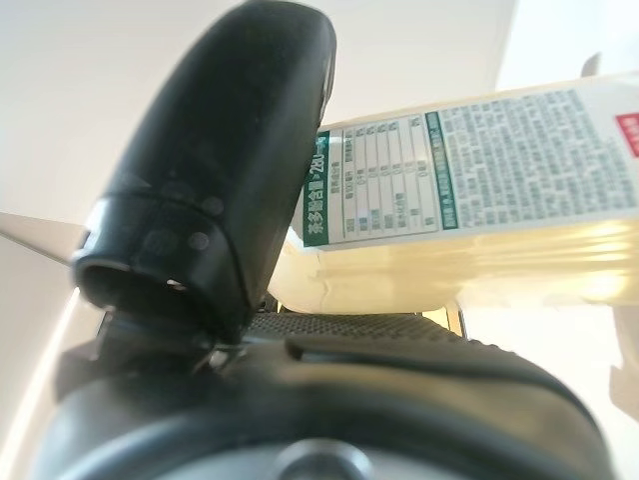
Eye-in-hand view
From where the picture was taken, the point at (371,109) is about 0.261 m away.
